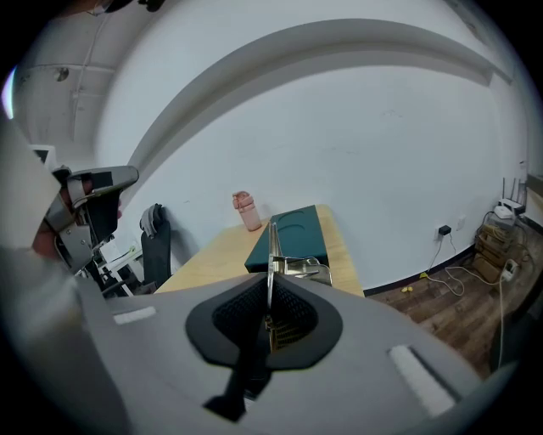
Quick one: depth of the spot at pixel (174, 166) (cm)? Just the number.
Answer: 71.5
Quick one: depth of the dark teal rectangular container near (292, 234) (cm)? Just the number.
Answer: 27.4
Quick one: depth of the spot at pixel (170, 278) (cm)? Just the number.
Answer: 38.7
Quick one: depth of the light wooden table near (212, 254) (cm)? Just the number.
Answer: 48.2
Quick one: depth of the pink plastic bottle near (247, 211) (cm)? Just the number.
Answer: 53.7
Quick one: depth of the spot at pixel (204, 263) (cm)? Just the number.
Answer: 42.5
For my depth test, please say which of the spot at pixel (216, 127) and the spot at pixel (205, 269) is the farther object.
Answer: spot at pixel (216, 127)
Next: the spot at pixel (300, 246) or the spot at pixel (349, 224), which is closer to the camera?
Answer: spot at pixel (300, 246)
